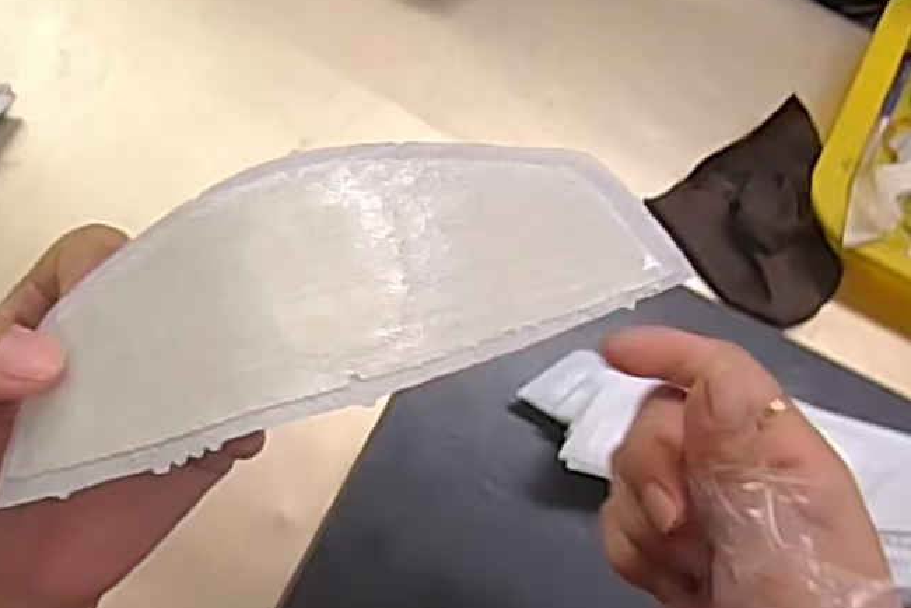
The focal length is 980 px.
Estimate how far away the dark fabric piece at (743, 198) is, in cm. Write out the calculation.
Endpoints: (709, 154), (822, 309)
Physical span ≈ 10.5 cm
Apparent span = √((822 − 709)² + (309 − 154)²) = 192 px
Distance from the camera = focal length × physical span / apparent span = 980 × 10.5 / 192 = 53.6 cm
